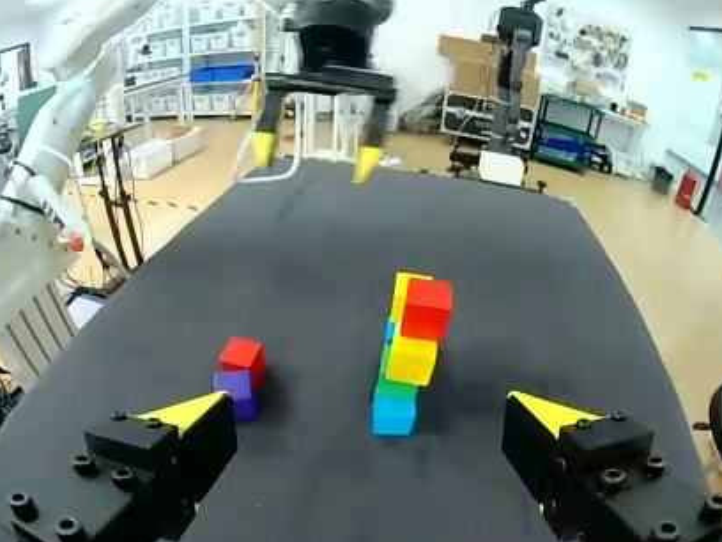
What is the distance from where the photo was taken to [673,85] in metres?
3.095

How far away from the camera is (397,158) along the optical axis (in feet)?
10.653

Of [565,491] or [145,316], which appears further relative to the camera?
[145,316]

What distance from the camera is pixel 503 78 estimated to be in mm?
2220

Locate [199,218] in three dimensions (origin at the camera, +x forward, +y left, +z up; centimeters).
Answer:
(55.6, 25.9, 8.2)

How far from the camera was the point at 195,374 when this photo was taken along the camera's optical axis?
1.033 feet

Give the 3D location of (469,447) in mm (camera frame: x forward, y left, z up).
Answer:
(271, -87, -144)

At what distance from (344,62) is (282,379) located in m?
0.301

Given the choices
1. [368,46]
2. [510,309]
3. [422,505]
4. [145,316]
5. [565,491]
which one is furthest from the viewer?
[510,309]

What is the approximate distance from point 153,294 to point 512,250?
0.497 meters

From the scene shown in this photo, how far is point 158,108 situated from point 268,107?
516.7 cm

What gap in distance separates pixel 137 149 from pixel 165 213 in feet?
3.437

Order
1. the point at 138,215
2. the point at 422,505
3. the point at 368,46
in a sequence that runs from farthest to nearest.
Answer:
the point at 138,215 > the point at 368,46 > the point at 422,505

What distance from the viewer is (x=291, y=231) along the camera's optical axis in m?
0.537

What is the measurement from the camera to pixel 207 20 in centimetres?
358.5

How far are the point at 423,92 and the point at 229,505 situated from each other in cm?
438.8

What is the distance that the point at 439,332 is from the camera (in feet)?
0.790

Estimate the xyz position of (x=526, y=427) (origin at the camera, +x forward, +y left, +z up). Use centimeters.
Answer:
(8.6, -4.3, -4.2)

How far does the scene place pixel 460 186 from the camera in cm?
71.9

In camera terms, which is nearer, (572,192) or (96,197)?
(96,197)

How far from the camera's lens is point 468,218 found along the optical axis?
60.4cm

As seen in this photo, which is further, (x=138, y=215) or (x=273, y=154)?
(x=138, y=215)

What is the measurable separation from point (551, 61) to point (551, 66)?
0.067 metres
